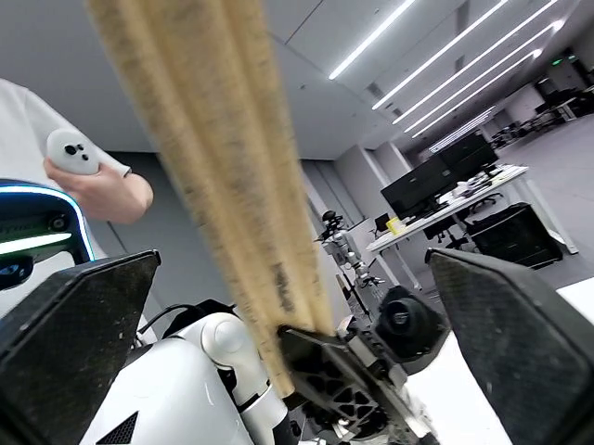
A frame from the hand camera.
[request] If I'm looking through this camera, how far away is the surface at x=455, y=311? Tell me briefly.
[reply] The range from the camera to the surface at x=455, y=311 is 8.1 centimeters.
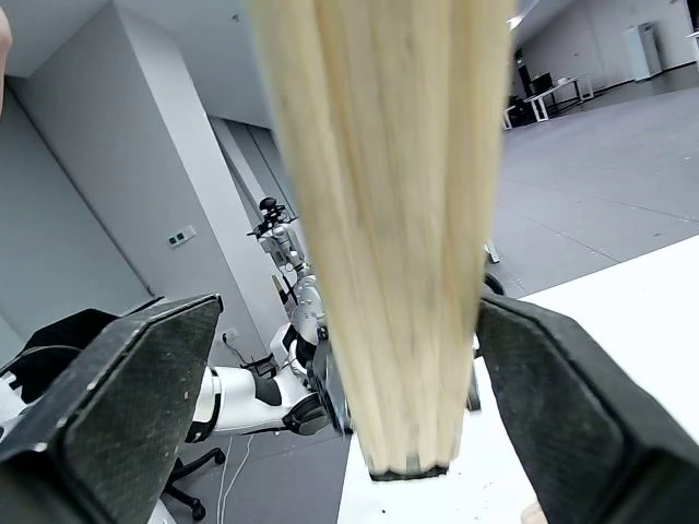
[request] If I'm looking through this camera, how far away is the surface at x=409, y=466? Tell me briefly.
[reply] The range from the camera to the surface at x=409, y=466 is 11.8 centimeters.
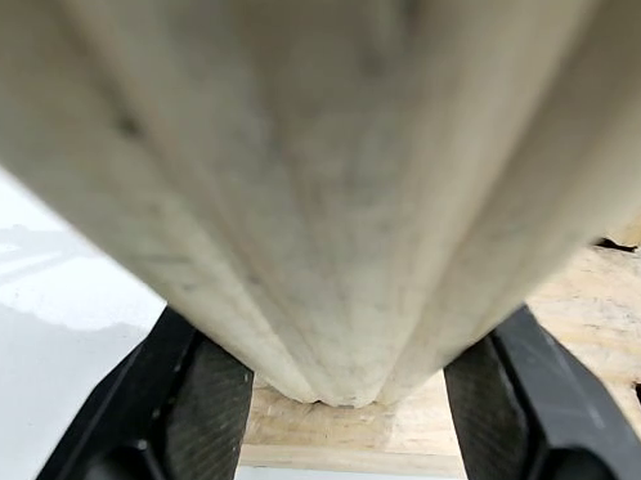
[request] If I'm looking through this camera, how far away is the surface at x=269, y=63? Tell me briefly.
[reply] The range from the camera to the surface at x=269, y=63 is 3.4 centimeters.
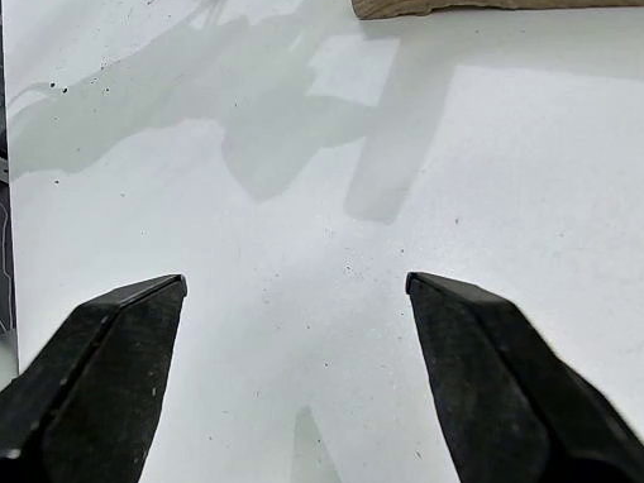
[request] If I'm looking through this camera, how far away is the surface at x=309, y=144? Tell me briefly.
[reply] The range from the camera to the surface at x=309, y=144 is 16.9 centimeters.
